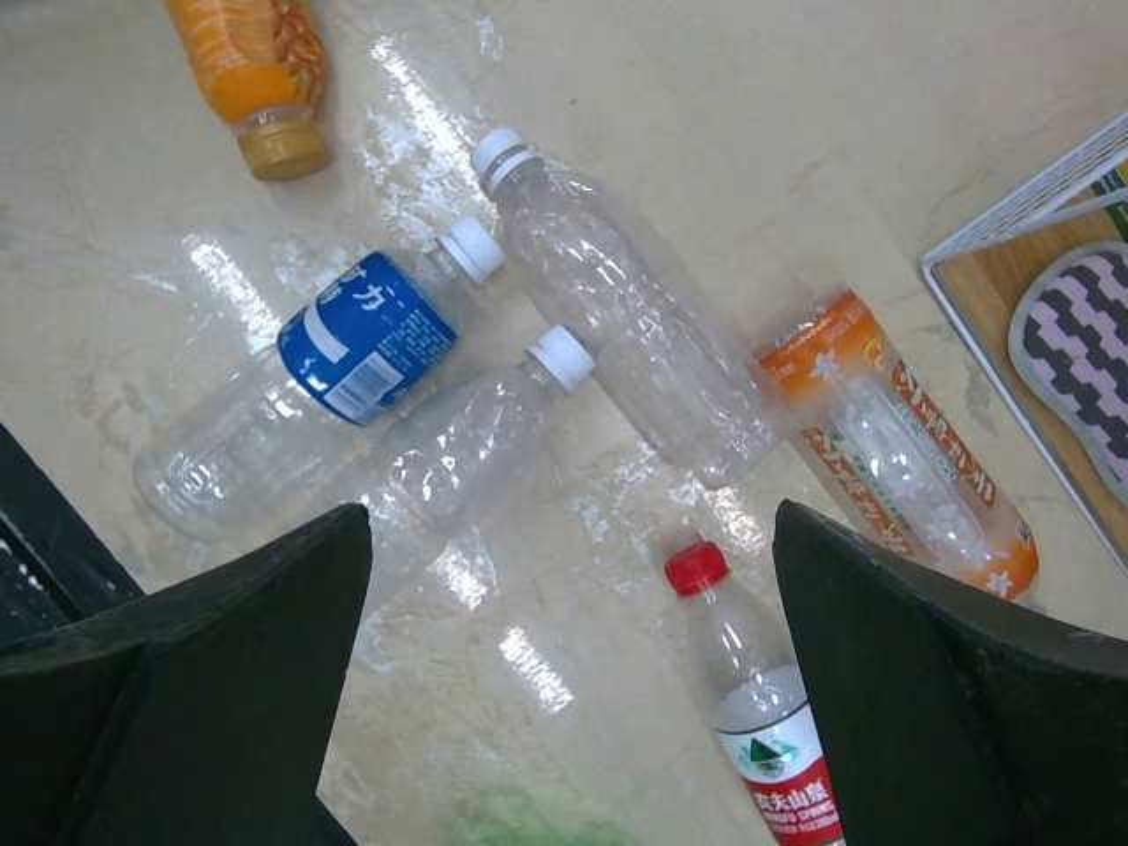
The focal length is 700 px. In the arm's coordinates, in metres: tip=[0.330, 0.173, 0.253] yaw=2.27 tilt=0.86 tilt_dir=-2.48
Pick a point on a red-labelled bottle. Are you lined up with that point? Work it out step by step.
Red-labelled bottle: at (758, 741)
Where the gripper would land, going straight down: (558, 458)
Offset right in the picture: about 0.099 m
Offset up in the picture: about -0.137 m
Picture right, in the arm's axes = (cos(yaw), sin(yaw)) = (cos(2.27), sin(2.27)) = (-0.644, 0.765)
Picture up, in the arm's axes = (-sin(yaw), cos(yaw)) = (-0.765, -0.644)
Move = offset right * picture right + offset up * picture up = 0.099 * (-0.644, 0.765) + (-0.137) * (-0.765, -0.644) = (0.041, 0.164) m
Target = tip + move = (0.330, 0.173) + (0.041, 0.164) = (0.371, 0.337) m
Distance to move = sqrt(0.041^2 + 0.164^2) = 0.169 m
Lined up (within 0.02 m)? 0.169 >= 0.02, so no
